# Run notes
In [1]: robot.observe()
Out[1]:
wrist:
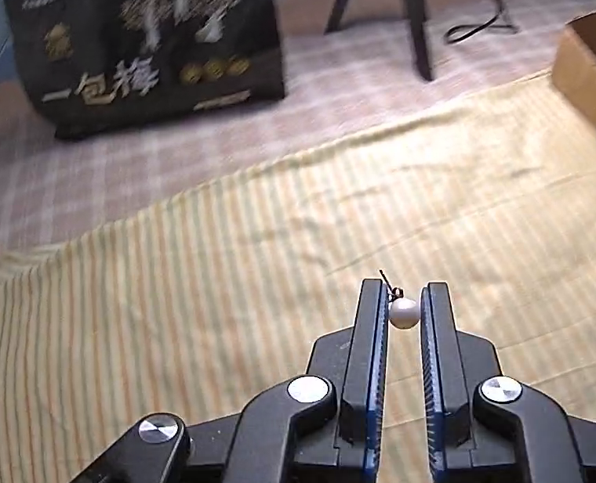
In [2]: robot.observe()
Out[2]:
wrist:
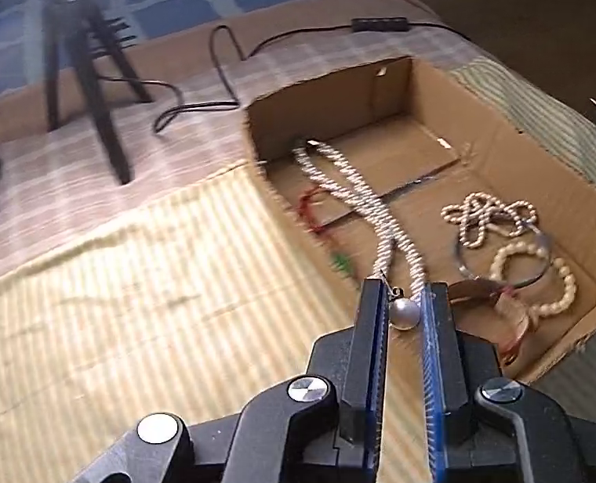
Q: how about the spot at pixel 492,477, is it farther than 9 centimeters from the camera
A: No.
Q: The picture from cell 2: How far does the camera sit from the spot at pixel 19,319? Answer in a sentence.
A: The estimated depth of the spot at pixel 19,319 from the camera is 30.5 centimeters.
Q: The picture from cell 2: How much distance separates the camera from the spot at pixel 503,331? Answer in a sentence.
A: In camera coordinates, the spot at pixel 503,331 has a depth of 28.2 centimeters.
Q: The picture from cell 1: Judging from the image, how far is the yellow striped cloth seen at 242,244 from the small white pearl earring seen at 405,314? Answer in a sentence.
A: The straight-line distance between the yellow striped cloth seen at 242,244 and the small white pearl earring seen at 405,314 is 21.0 centimeters.
